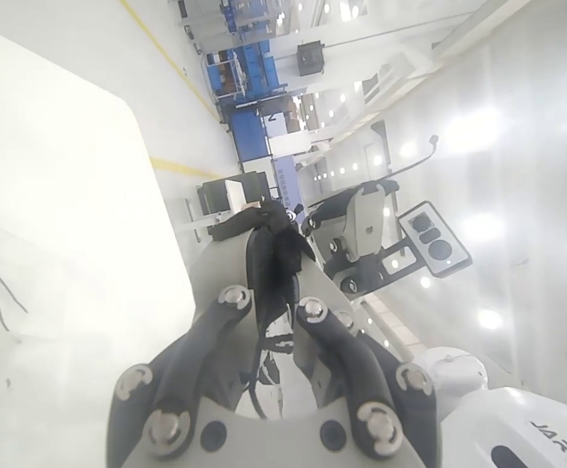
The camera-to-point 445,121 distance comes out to 5.00 m.
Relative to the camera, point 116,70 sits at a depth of 2.11 m.
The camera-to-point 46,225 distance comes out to 0.36 m.
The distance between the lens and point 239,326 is 0.09 m.
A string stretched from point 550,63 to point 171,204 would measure 4.76 m.
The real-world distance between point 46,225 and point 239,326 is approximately 0.40 m.
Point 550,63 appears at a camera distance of 3.48 m.
